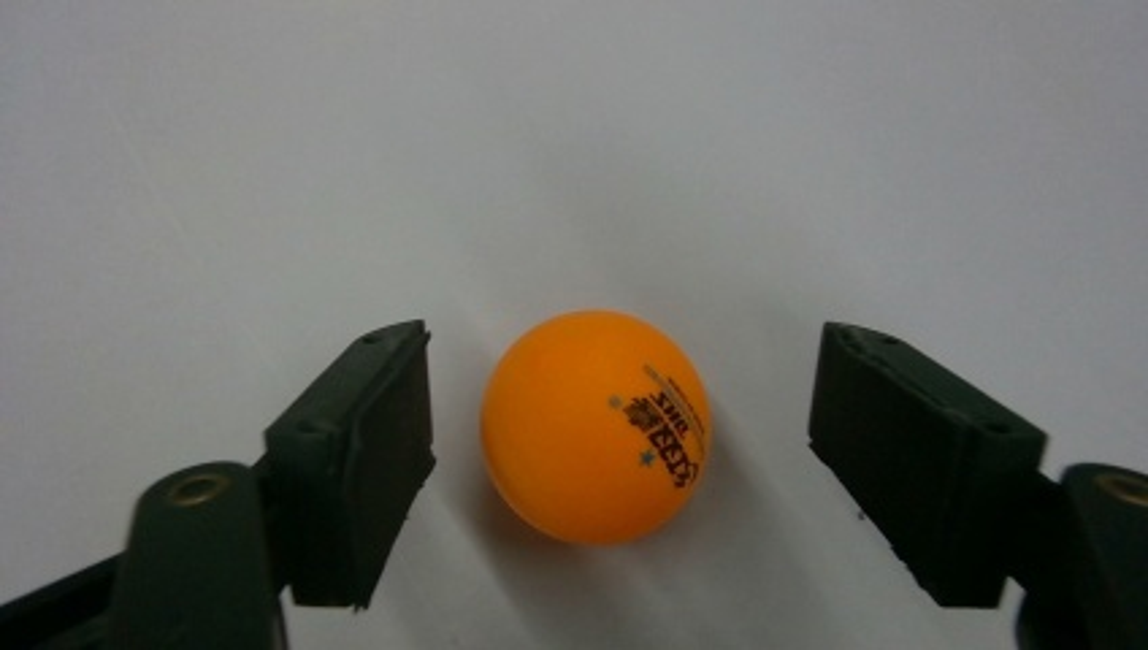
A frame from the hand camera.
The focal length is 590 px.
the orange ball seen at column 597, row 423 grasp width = 1.4 in.
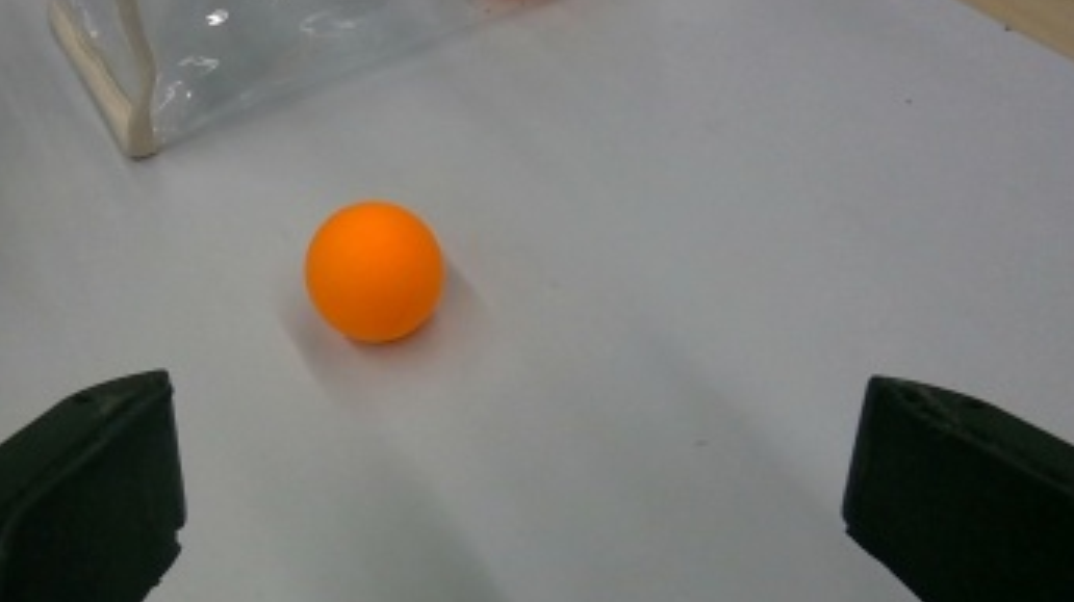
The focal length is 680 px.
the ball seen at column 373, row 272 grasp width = 1.5 in.
